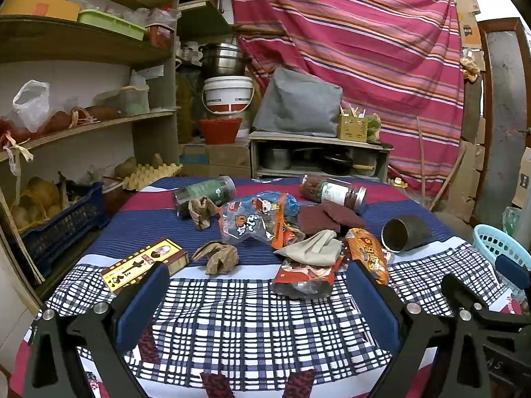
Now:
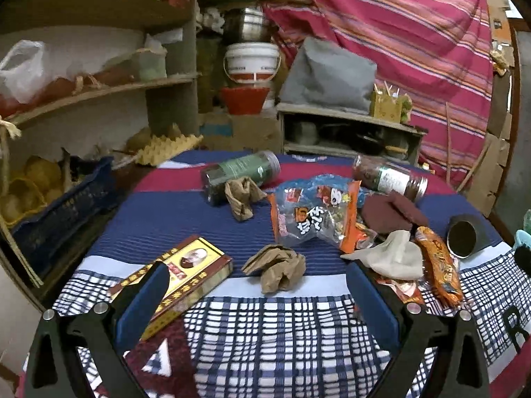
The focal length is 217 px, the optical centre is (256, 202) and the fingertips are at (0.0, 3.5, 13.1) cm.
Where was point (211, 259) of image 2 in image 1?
[172, 252]
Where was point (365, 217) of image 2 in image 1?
[298, 222]
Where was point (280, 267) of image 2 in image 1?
[217, 255]
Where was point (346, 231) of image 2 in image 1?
[275, 232]
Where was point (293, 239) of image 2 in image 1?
[234, 239]
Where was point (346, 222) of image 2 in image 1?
[275, 225]
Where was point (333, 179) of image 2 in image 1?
[270, 194]
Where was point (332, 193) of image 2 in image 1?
[263, 203]
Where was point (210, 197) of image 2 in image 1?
[178, 213]
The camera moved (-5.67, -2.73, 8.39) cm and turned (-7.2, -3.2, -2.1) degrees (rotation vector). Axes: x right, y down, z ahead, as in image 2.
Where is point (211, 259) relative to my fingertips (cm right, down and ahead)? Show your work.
Same point in image 1: (172, 252)
Lens distortion: small
Corrected for the turn = (172, 252) rotated by (7.2, 3.2, 2.1) degrees = (186, 221)
Parallax in y = 221 - 259 = -38 px
Pixels from centre = 221 - 202 = 19 px
Depth = (focal length * move down - pixels from centre * move ahead) / parallax = (217 * (-2.73) - 19 * 8.39) / (-38) = (-592.41 - 159.41) / (-38) = -751.82 / (-38) = 19.8 cm
Right of the camera ≈ -4.3 cm
Down from the camera ≈ 5.4 cm
Offset = (right, down, depth) - fingertips = (-4.3, 5.4, 19.8) - (0.0, 3.5, 13.1) = (-4.3, 1.9, 6.7) cm
Between the fingers? no
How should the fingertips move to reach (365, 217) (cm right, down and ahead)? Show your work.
Same point in image 1: (298, 222)
Lens distortion: too large to triangulate
Depth ≈ 25.7 cm
Right of the camera ≈ 14.2 cm
Down from the camera ≈ 2.0 cm
Offset = (right, down, depth) - fingertips = (14.2, 2.0, 25.7) - (0.0, 3.5, 13.1) = (14.2, -1.5, 12.6) cm
Between the fingers? no
